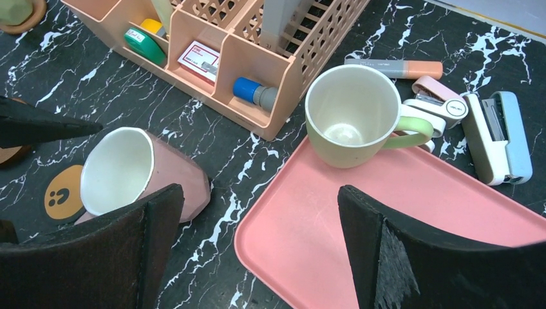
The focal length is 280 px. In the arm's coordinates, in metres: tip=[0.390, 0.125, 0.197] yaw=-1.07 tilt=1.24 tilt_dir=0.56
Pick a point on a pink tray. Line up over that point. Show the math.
Pink tray: at (290, 250)
Spot straight below the gripper: (289, 229)
Offset right in the picture ≈ 0.001 m
Offset up in the picture ≈ -0.023 m
Picture right, in the arm's axes = (cos(yaw), sin(yaw)) = (cos(-1.07), sin(-1.07)) = (0.480, -0.877)
Picture up, in the arm's axes = (-sin(yaw), cos(yaw)) = (0.877, 0.480)
Move = offset right × picture right + offset up × picture up = 0.001 × (0.480, -0.877) + (-0.023) × (0.877, 0.480) = (-0.020, -0.012) m
New position = tip + move = (0.390, 0.125) + (-0.020, -0.012) = (0.370, 0.113) m
Length of the move = √((-0.020)² + (-0.012)²) = 0.023 m
Already lined up (within 0.02 m)? 0.023 ≥ 0.02, so no
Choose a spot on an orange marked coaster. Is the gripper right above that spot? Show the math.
Orange marked coaster: at (61, 203)
Spot straight below the gripper: (289, 229)
Offset right in the picture ≈ -0.300 m
Offset up in the picture ≈ 0.039 m
Picture right, in the arm's axes = (cos(yaw), sin(yaw)) = (cos(-1.07), sin(-1.07)) = (0.480, -0.877)
Picture up, in the arm's axes = (-sin(yaw), cos(yaw)) = (0.877, 0.480)
Move = offset right × picture right + offset up × picture up = -0.300 × (0.480, -0.877) + 0.039 × (0.877, 0.480) = (-0.110, 0.282) m
New position = tip + move = (0.390, 0.125) + (-0.110, 0.282) = (0.280, 0.407) m
Length of the move = √((-0.110)² + 0.282²) = 0.303 m
Lined up (within 0.02 m)? 0.303 ≥ 0.02, so no
